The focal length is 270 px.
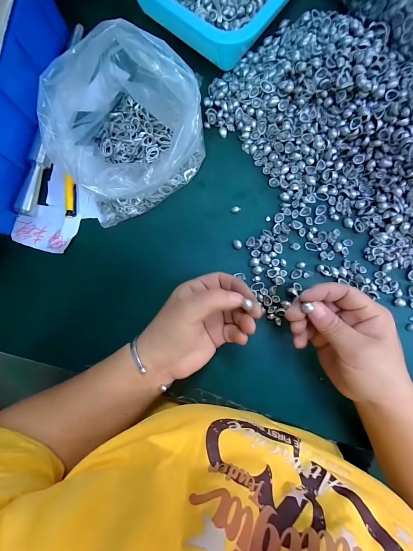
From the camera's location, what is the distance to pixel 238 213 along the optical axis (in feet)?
1.037

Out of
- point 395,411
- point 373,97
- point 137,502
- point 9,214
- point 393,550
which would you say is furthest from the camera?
point 9,214

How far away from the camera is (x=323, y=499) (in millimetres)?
181

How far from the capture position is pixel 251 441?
0.199m

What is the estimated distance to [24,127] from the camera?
29.6 cm

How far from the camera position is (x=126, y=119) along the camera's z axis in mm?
302

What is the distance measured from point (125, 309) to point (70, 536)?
0.230 m

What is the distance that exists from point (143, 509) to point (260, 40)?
1.486ft

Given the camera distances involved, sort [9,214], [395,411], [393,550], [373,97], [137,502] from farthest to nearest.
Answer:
[9,214]
[373,97]
[395,411]
[393,550]
[137,502]

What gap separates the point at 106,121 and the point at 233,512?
1.197ft

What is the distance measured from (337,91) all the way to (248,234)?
0.171 metres

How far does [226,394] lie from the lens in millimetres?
304

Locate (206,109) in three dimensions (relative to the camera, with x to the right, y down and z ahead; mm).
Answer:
(0, -197, 320)

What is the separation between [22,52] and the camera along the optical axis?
0.272 m

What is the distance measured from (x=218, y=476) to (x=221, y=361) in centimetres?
14.6

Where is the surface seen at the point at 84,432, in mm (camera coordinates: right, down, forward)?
(-105, 135, 233)

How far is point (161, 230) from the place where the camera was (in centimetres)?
33.2

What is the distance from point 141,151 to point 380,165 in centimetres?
26.1

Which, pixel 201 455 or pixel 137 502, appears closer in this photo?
pixel 137 502

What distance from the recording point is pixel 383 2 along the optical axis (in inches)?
11.29

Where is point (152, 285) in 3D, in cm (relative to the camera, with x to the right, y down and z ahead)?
(-6.7, 1.3, 33.9)

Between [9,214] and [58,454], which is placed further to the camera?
[9,214]

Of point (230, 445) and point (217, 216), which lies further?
point (217, 216)
